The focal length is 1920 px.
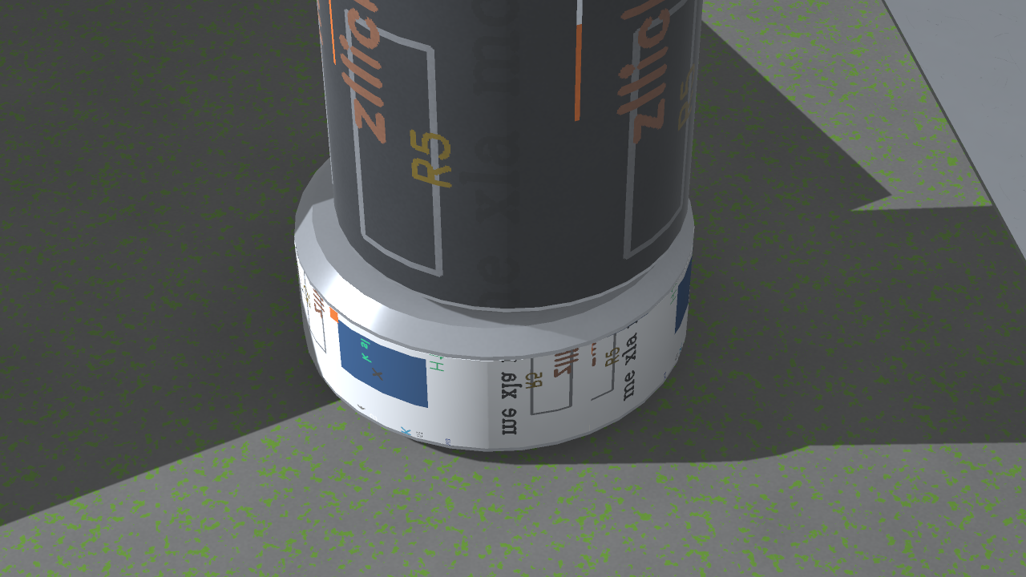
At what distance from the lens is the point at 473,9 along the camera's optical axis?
1.079 ft

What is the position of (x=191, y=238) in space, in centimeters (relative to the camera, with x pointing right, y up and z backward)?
(-7.6, 1.2, -45.2)

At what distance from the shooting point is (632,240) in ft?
1.23

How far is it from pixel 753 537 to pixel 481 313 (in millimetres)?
70

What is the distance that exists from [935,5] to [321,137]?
1.81 metres

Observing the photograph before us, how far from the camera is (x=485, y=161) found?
0.35m

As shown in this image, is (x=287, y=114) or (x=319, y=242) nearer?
(x=319, y=242)

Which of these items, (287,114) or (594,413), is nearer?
(594,413)

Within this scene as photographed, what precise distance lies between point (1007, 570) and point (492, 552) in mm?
101

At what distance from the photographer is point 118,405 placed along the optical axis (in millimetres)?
411

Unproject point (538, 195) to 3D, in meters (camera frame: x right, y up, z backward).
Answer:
(0.005, 0.017, -0.356)

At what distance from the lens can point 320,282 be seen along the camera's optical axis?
392mm

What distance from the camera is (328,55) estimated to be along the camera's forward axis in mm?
363

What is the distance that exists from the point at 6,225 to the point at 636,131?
17.6 centimetres

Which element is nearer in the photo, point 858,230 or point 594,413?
point 594,413

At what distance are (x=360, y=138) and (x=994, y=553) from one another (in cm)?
14.9

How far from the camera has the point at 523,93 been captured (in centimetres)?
34.0

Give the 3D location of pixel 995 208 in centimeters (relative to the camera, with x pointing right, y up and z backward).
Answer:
(11.6, 1.9, -46.1)

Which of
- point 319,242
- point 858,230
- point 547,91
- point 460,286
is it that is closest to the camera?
point 547,91

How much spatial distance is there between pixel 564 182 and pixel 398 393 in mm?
63

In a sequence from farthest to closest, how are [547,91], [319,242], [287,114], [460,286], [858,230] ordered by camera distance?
1. [287,114]
2. [858,230]
3. [319,242]
4. [460,286]
5. [547,91]

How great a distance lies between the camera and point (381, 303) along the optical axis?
1.257 ft

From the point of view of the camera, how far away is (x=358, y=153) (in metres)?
0.37
